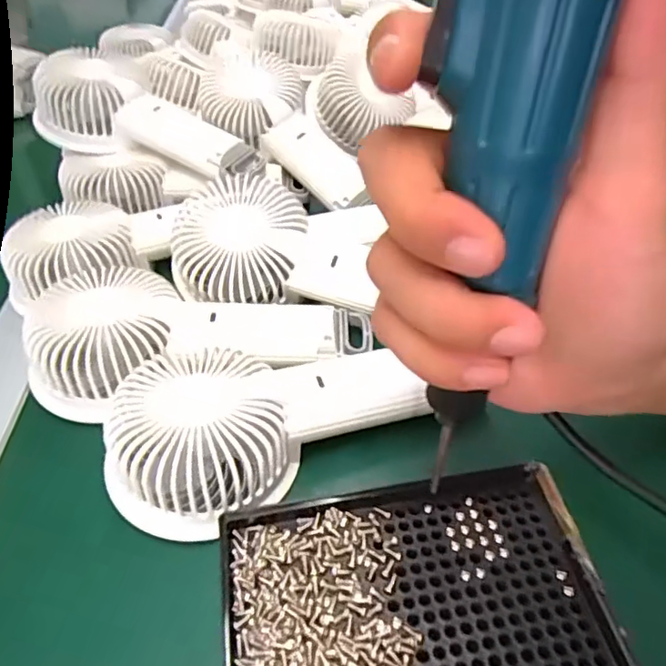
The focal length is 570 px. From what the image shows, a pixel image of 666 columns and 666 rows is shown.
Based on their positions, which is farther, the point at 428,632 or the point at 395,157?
the point at 428,632

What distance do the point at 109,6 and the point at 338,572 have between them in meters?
1.99

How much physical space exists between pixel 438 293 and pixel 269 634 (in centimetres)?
13.8

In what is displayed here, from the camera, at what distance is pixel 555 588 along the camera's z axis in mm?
216

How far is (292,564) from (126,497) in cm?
8.0

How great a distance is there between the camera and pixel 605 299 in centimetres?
15.2

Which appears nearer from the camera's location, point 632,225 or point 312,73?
point 632,225

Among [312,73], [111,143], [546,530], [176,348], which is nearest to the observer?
[546,530]

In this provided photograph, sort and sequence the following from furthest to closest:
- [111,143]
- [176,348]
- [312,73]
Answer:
[312,73], [111,143], [176,348]

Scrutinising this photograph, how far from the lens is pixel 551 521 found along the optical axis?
0.772 ft

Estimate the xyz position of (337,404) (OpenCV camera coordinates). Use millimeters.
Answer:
(2, 33, 262)

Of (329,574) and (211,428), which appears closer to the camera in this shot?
(329,574)

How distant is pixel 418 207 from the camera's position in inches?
5.59

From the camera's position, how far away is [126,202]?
407 mm

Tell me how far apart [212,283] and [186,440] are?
0.11 meters

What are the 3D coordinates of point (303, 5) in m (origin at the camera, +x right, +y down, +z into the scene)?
(-0.029, -0.327, 0.566)

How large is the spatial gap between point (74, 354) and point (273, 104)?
0.782ft

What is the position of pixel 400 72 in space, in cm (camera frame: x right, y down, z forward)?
(1.6, -6.2, 13.6)

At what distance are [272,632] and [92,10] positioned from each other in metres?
2.00

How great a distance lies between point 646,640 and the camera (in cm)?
22.0

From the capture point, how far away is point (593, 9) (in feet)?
0.41

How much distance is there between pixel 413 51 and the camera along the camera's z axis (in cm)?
13.4

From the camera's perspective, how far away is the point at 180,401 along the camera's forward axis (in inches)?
9.70
